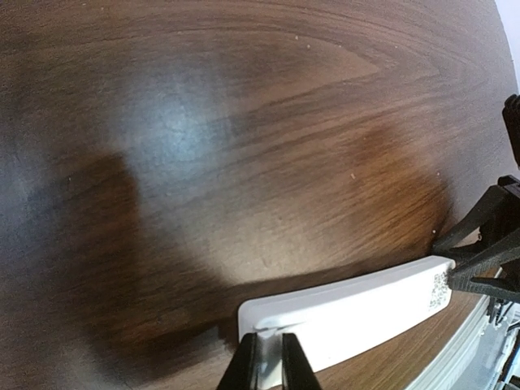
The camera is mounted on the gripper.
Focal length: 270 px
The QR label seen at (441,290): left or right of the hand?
Looks like right.

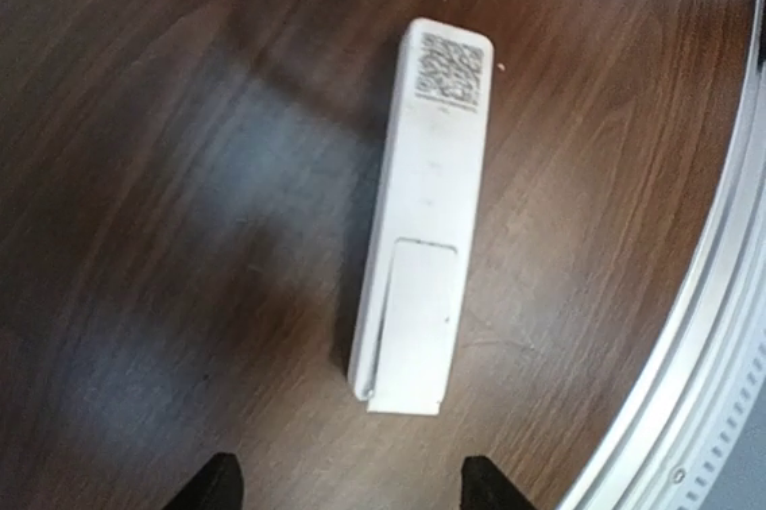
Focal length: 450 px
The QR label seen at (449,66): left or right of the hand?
Looks like right.

